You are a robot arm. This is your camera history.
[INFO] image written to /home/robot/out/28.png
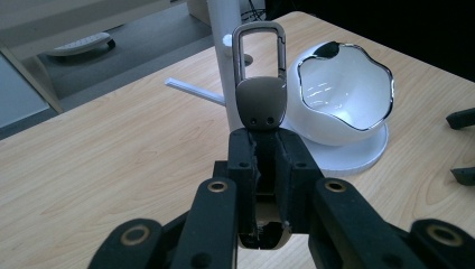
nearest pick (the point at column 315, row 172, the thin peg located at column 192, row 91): The point at column 315, row 172
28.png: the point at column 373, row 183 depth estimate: 297 millimeters
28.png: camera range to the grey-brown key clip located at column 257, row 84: 113 millimeters
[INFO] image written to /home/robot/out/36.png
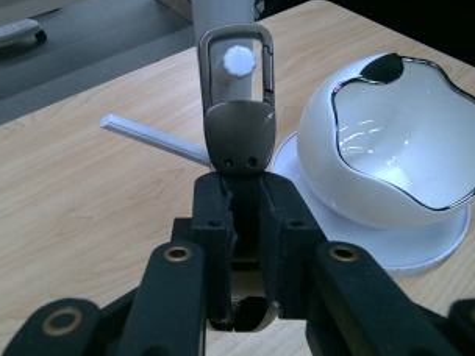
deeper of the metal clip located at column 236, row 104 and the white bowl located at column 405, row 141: The white bowl
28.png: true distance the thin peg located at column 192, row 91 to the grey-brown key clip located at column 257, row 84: 91 millimeters
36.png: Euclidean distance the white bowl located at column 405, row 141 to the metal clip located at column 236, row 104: 247 millimeters
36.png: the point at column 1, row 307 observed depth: 243 millimeters
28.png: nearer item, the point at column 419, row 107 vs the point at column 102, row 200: The point at column 102, row 200
